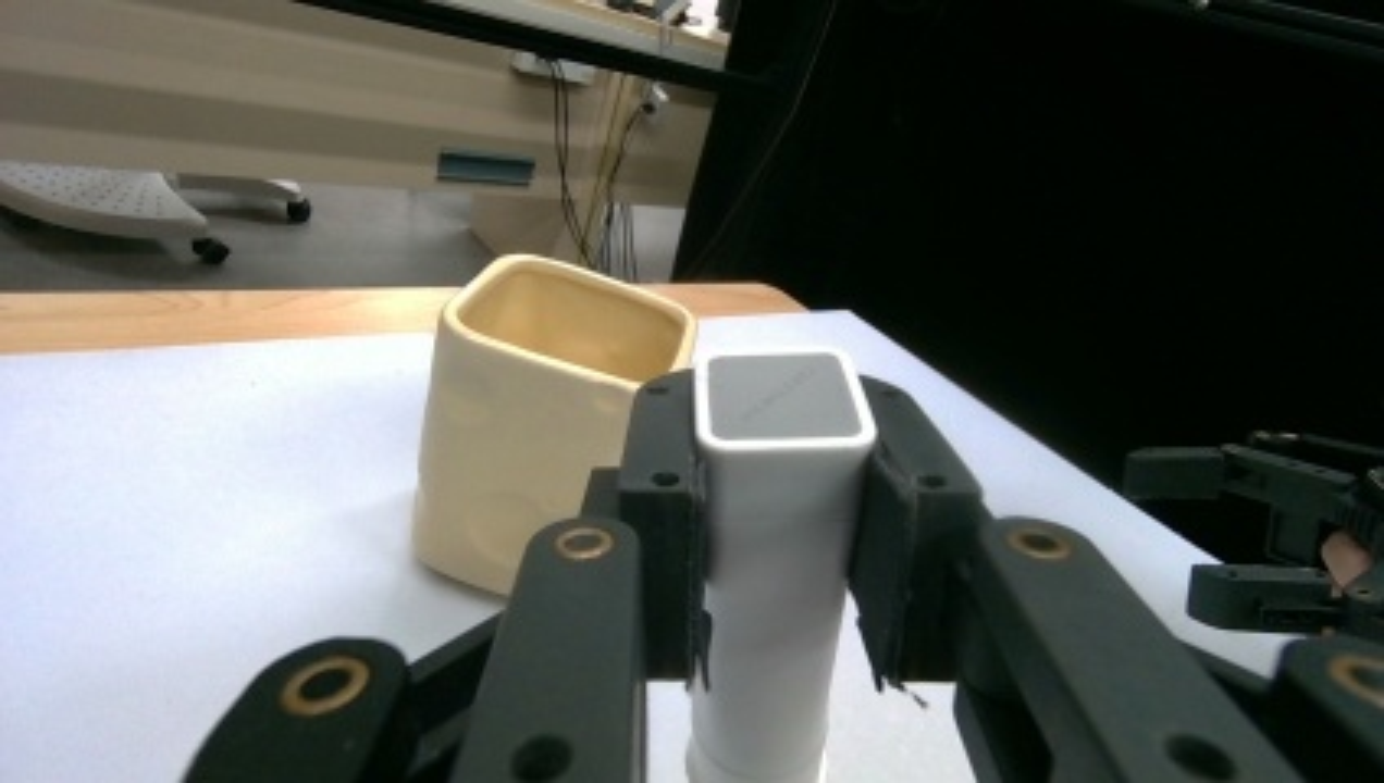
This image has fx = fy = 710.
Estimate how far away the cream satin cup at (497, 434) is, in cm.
27.3
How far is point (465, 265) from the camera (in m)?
1.94
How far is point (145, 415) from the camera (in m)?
0.30
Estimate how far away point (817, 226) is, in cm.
162.7
